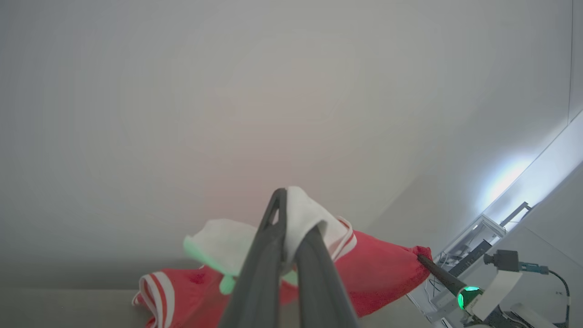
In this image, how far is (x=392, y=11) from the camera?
0.332 m

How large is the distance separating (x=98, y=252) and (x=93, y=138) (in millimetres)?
203

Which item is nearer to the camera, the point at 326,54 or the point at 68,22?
the point at 68,22

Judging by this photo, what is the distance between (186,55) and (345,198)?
410mm

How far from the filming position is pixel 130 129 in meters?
0.281

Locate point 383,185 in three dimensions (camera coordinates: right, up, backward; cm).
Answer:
(22.4, -2.9, -54.5)

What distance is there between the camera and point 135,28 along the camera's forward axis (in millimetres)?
232

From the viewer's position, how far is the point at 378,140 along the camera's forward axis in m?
0.461

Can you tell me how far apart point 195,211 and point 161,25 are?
0.272 m

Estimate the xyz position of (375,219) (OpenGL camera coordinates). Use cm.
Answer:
(22.6, -12.4, -60.5)

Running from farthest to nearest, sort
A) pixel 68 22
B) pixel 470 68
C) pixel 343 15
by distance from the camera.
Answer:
1. pixel 470 68
2. pixel 343 15
3. pixel 68 22

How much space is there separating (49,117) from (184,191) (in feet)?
0.597

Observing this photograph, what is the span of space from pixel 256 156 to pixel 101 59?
0.744 feet

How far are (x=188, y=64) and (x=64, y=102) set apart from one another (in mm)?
146

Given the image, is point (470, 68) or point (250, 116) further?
point (470, 68)

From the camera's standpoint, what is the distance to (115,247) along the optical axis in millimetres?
357

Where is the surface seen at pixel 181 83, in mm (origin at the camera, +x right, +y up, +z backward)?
(-140, 114, -277)

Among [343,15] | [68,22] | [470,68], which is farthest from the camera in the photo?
[470,68]

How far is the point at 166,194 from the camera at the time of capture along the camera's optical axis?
1.133ft

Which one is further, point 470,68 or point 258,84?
point 470,68

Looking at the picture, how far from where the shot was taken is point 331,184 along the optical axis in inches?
18.78

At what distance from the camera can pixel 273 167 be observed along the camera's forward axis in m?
0.397

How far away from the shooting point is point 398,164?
52.3 centimetres
